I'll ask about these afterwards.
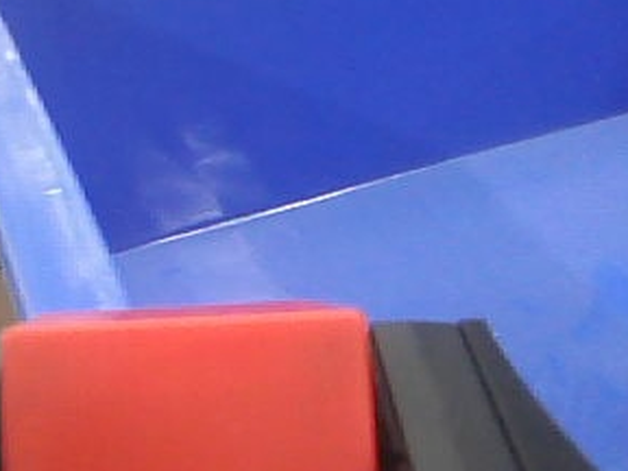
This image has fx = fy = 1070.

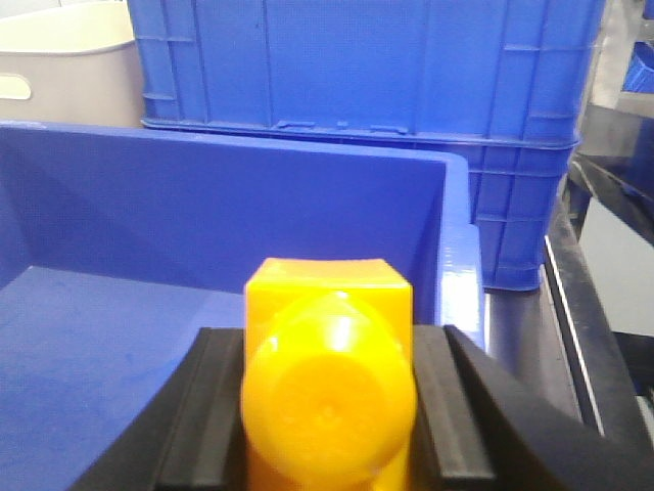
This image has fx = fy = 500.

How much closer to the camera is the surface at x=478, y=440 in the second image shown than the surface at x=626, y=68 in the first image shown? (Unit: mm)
497 millimetres.

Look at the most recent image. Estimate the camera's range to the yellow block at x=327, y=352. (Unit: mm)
78 millimetres.

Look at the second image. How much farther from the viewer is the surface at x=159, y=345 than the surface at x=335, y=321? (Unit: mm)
381 millimetres.

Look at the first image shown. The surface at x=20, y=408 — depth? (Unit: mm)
91 millimetres.

